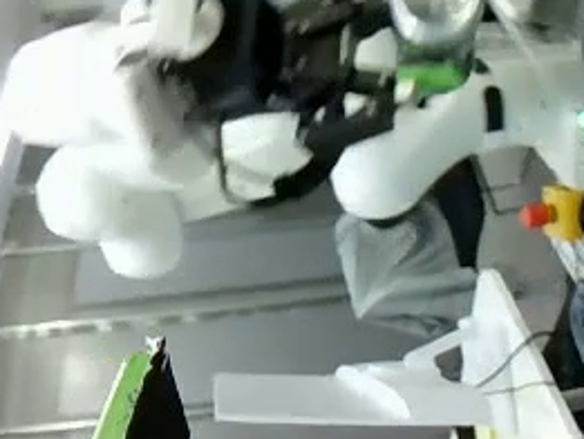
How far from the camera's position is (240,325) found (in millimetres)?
3959

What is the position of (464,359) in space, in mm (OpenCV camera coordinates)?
(281, 233, 1311)

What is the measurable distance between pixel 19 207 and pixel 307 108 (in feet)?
13.624

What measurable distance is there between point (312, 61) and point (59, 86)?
19.3 cm

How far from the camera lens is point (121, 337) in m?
3.760

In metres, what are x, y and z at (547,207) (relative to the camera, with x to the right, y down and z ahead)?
(0.367, -0.015, 1.136)

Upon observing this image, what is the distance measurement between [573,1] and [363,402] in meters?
0.665

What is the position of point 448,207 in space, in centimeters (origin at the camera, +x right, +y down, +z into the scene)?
(54.6, -4.1, 281.7)

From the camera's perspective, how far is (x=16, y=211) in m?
4.351

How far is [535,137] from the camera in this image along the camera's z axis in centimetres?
98.5

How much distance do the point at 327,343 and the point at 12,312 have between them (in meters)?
1.545

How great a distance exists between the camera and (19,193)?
14.616 feet

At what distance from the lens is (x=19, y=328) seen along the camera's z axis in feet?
11.980

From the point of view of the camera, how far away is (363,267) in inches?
118.45

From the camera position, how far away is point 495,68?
934mm

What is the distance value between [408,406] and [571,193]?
1.225ft

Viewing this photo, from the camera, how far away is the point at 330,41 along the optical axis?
20.03 inches
